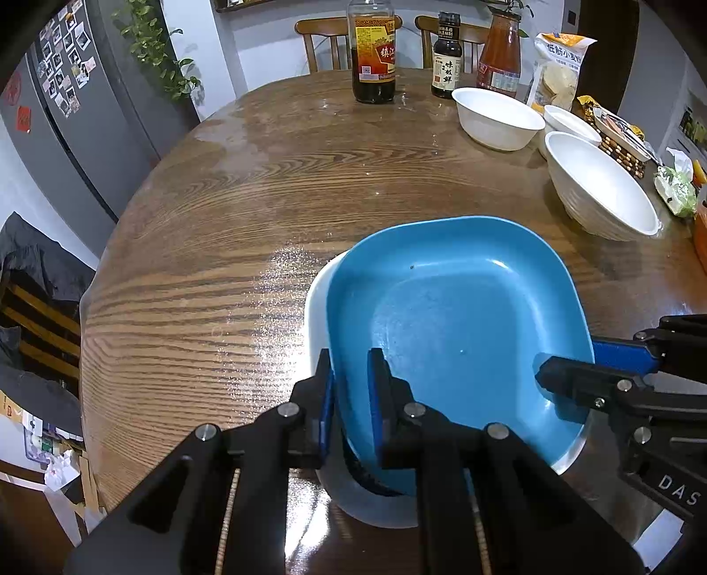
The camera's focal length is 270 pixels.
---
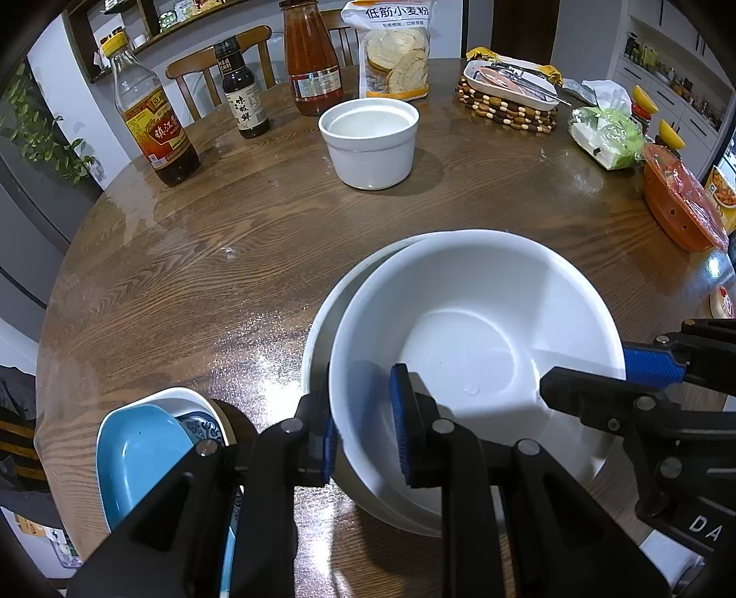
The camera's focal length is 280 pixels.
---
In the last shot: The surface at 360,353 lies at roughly 104mm from the camera.
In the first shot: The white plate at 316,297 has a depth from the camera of 131mm.
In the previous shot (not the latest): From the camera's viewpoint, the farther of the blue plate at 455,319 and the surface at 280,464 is the blue plate at 455,319.
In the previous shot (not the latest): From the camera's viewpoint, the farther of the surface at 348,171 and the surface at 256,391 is the surface at 348,171.
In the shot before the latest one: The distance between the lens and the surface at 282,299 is 171mm.
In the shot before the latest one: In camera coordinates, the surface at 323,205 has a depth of 214mm.
